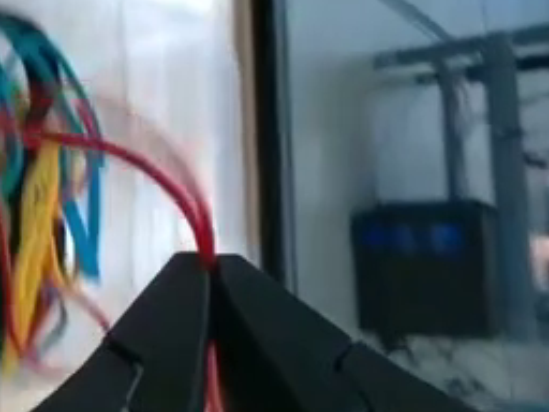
Prompt: The spot at pixel (432, 269) nearer to the lens than the spot at pixel (462, 3)?
Response: Yes

Prompt: Quick one: depth of the spot at pixel (159, 91)?
Response: ~0.38 m

Prompt: depth of the spot at pixel (479, 232)
Response: ~2.54 m

Prompt: Find the depth of the spot at pixel (515, 335).
Response: ~2.65 m

Prompt: how far is the spot at pixel (361, 138) from the spot at pixel (432, 269) in real life
Response: ~0.60 m

Prompt: Work out how far the spot at pixel (507, 325) is from the camera's viewpoint.
Response: ~2.62 m

Prompt: Camera distance of the spot at pixel (361, 138)?
Response: ~2.87 m

